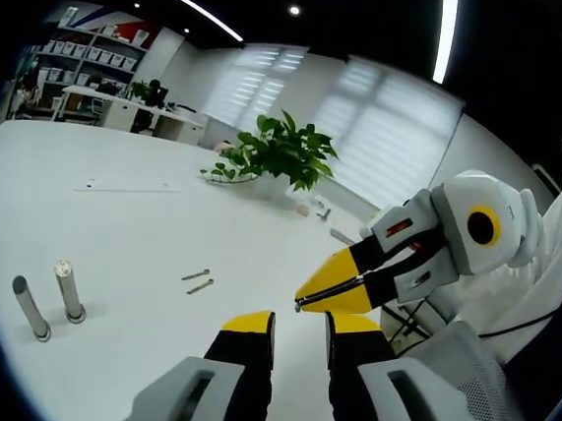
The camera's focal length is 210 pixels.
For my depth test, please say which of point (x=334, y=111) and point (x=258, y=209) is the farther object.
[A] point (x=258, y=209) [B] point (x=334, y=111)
B
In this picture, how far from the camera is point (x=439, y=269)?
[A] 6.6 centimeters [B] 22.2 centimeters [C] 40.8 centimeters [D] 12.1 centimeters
D
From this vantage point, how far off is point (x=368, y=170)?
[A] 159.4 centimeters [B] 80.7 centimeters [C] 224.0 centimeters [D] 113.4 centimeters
C
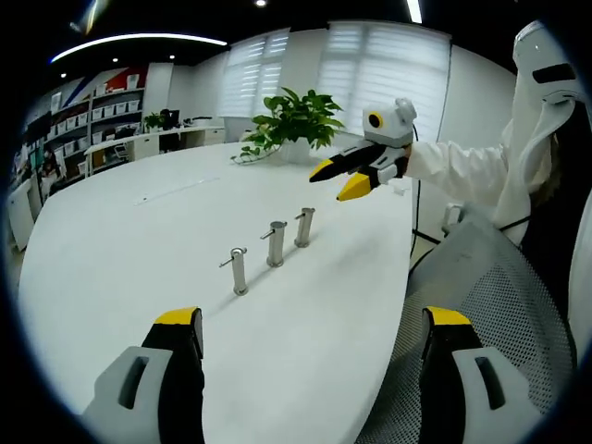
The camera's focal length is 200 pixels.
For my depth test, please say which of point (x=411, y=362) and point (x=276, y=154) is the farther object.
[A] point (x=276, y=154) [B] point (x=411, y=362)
A
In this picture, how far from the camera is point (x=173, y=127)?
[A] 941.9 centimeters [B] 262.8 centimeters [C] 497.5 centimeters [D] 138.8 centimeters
B
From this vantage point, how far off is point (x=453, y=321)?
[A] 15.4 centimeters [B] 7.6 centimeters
B
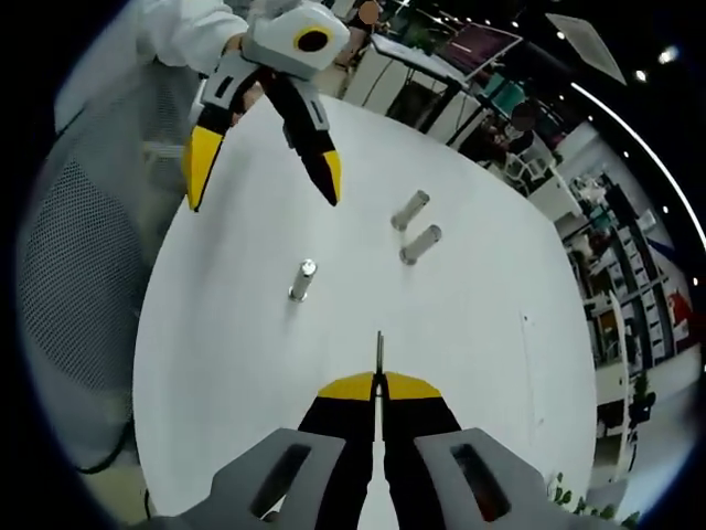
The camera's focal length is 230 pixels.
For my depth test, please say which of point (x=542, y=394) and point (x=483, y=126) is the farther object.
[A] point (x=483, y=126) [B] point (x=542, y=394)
A
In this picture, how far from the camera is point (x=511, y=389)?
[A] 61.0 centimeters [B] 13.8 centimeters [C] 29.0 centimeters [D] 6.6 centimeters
C
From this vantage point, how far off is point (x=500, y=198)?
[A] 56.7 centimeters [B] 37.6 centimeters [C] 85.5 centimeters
A
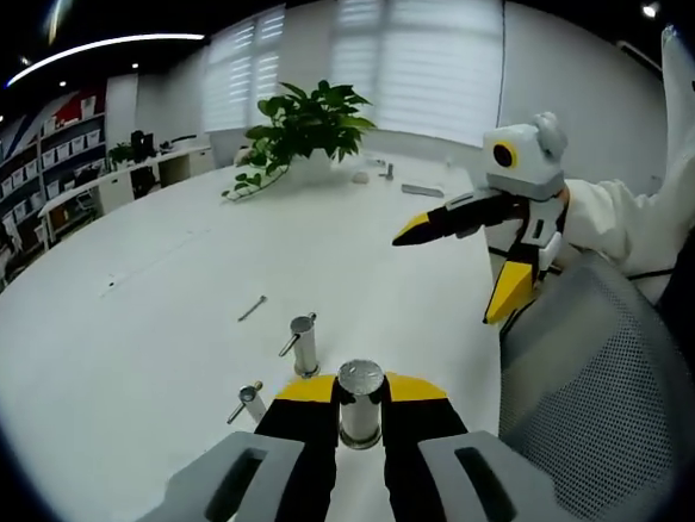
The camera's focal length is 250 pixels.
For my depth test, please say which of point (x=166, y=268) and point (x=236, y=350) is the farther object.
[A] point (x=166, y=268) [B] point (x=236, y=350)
A
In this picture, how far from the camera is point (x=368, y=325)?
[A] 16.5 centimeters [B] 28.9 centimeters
B
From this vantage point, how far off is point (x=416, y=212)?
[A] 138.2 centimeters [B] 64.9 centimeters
B
